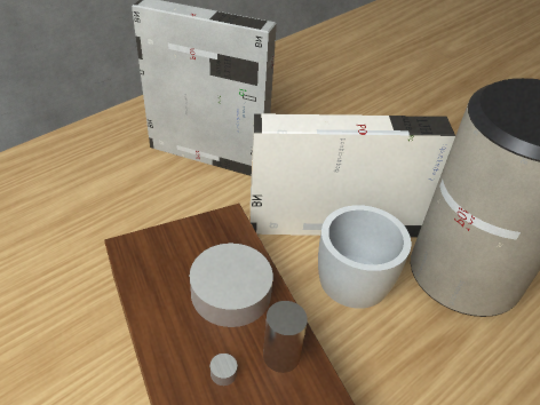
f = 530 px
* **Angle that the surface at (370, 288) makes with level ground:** 86°
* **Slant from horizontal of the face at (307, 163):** 90°
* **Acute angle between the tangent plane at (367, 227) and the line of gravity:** 2°
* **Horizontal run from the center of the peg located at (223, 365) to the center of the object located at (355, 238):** 114 millimeters
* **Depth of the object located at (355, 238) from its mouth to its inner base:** 38 millimeters
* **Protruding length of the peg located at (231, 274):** 15 millimeters
